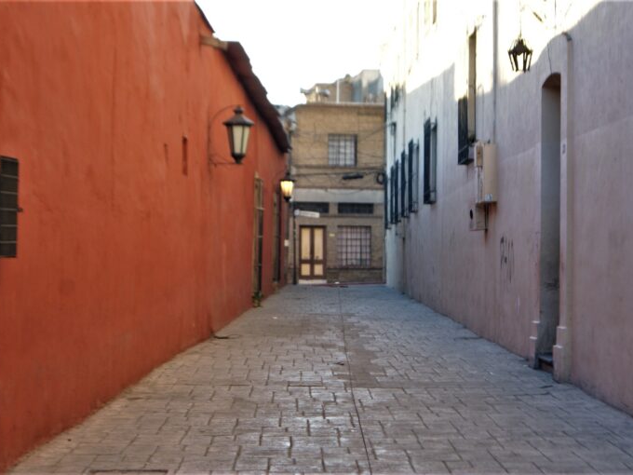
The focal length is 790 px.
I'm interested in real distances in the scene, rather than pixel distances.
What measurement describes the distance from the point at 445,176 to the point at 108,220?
920cm

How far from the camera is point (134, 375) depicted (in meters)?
7.20

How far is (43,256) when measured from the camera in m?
4.84

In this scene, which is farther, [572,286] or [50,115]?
[572,286]

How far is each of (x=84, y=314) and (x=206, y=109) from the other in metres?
6.06

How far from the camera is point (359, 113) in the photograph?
3479cm

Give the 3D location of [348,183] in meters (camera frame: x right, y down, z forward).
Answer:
(1.41, -2.35, 34.51)

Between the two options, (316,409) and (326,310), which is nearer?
(316,409)

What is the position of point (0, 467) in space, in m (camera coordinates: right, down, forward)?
(-1.67, 1.22, 4.19)

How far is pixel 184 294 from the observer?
9627 mm

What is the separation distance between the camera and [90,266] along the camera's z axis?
582cm

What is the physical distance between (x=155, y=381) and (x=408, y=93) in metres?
15.8

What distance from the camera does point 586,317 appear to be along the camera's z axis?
274 inches

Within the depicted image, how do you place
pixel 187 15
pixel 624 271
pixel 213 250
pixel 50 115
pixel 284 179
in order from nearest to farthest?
pixel 50 115
pixel 624 271
pixel 187 15
pixel 213 250
pixel 284 179

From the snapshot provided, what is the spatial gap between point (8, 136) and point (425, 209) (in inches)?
547

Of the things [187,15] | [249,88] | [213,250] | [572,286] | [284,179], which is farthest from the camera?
[284,179]

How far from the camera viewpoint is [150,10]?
7796mm

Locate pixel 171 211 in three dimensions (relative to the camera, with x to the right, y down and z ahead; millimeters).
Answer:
(-1630, -288, 8886)

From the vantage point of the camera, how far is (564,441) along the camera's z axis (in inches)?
203

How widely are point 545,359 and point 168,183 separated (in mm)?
4466

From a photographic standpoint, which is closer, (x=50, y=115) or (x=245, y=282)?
(x=50, y=115)

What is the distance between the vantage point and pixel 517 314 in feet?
31.1

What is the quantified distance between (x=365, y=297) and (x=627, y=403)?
1558cm
